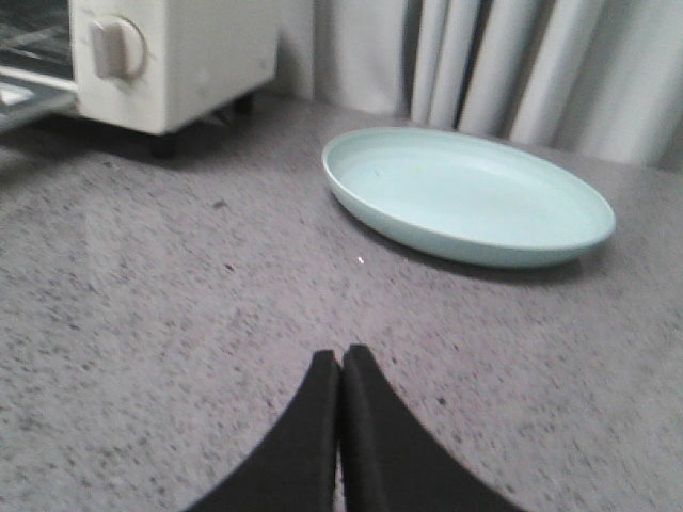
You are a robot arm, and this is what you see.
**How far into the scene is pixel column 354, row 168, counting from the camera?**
40.6 centimeters

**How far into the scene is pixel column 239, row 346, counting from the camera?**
22.6 centimeters

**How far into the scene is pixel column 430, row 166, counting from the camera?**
44.0 centimeters

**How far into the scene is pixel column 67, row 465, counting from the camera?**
16.6 centimeters

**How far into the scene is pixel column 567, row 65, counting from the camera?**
52.8 centimeters

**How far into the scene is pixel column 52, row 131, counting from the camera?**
39.3 centimeters

